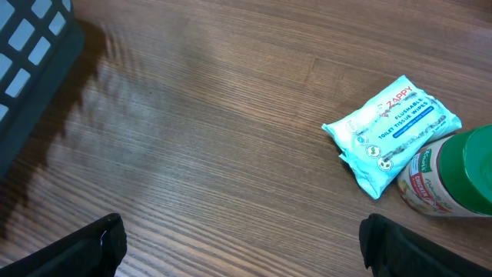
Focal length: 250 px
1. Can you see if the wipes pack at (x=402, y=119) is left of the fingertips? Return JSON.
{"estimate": false}
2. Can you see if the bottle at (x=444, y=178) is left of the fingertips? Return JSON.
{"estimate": false}
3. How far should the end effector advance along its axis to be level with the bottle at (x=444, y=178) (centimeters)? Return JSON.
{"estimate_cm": 8.7}
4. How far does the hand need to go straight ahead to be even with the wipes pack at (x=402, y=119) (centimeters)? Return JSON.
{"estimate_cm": 15.6}
